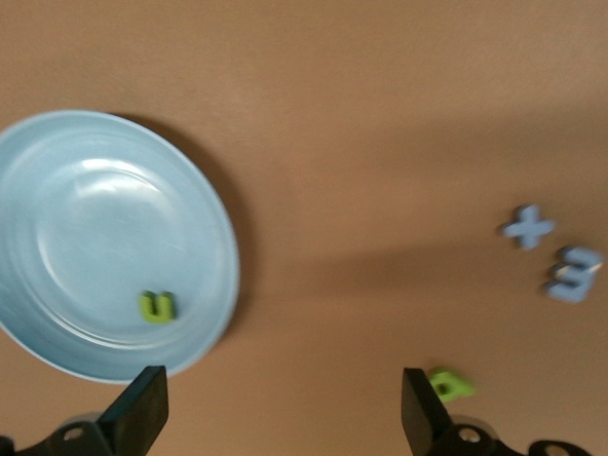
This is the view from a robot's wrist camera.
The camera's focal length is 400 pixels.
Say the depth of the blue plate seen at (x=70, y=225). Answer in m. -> Somewhere near 0.294 m.
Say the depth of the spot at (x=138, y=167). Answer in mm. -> The camera is 279 mm from the spot at (x=138, y=167).
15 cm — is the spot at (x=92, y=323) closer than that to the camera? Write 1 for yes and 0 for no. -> 0
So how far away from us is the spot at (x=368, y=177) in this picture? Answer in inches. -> About 10.7 in.
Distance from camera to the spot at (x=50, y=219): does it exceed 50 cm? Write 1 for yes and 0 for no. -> 0
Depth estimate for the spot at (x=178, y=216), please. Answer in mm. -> Roughly 285 mm from the viewpoint.
